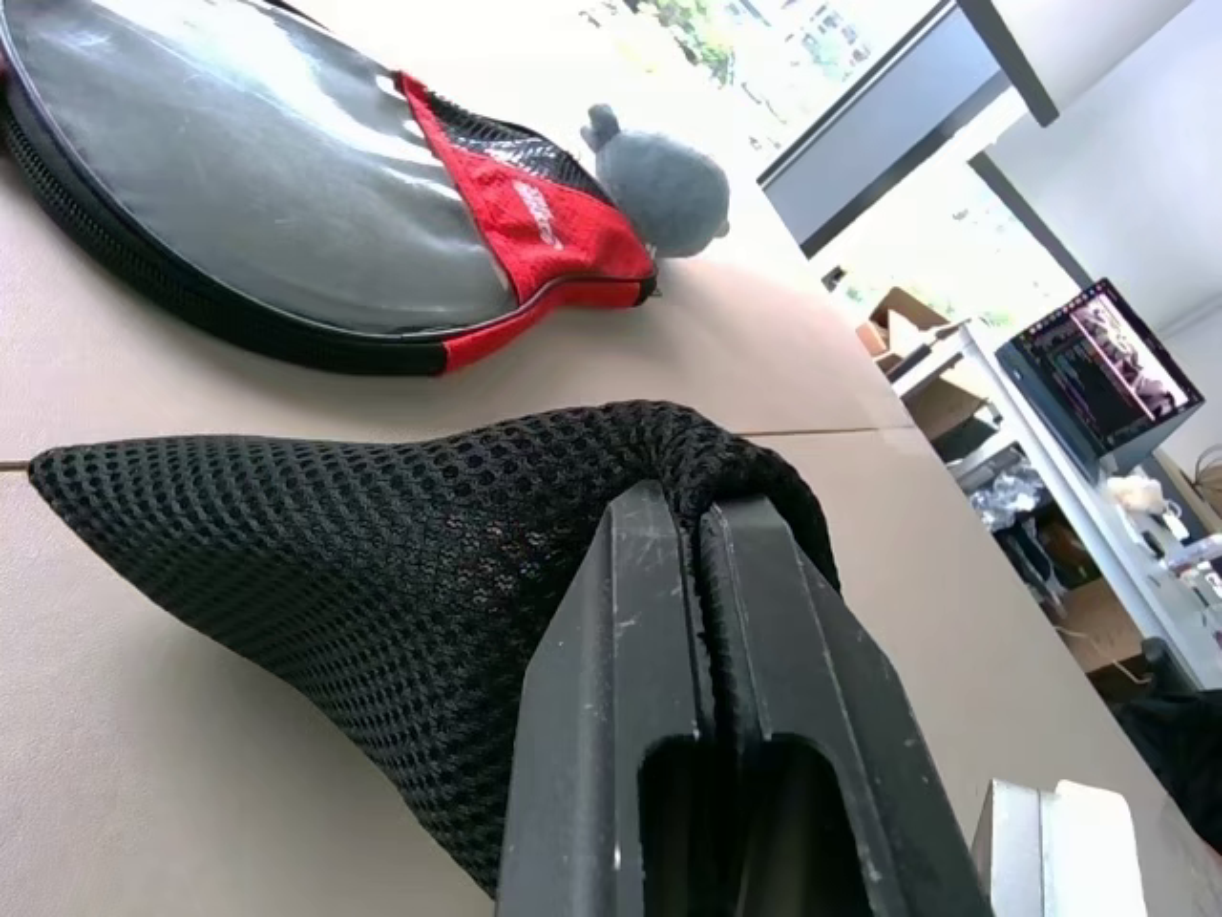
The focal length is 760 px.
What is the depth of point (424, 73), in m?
0.37
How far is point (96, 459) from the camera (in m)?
0.12
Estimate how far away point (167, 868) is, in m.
0.14
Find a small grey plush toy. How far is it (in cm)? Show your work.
Position in the image: (673, 191)
Endpoints: (606, 106), (710, 241)
Apparent span = √((710 - 606)² + (241 - 106)²) = 170 px
Actual span ≈ 9.0 cm
Depth = focal length × actual span / apparent span = 760 × 9.0 / 170 = 40.2 cm
